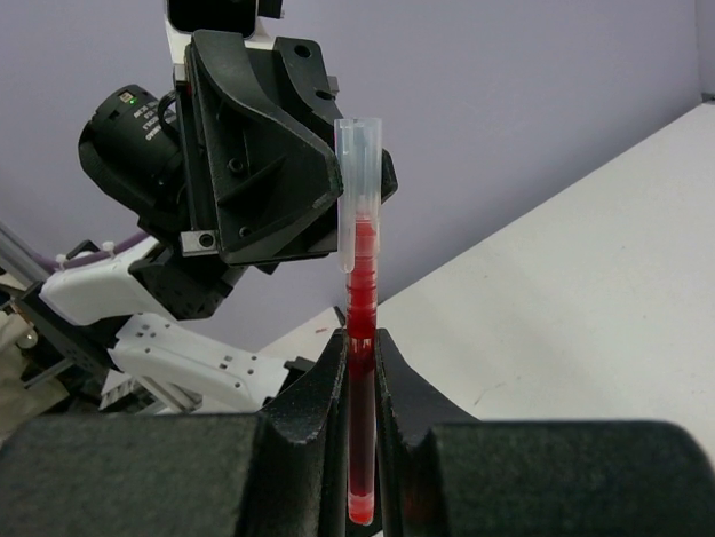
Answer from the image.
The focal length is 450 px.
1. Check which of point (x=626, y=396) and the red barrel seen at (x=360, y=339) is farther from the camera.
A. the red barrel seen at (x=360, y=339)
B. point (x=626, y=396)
B
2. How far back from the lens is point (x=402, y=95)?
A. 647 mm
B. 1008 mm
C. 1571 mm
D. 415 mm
A
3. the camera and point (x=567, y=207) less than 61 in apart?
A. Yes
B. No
A
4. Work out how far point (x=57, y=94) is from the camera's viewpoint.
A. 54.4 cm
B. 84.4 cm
A
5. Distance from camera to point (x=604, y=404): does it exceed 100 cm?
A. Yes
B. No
B
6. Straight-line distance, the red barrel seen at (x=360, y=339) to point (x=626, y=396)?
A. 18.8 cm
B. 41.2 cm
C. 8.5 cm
B
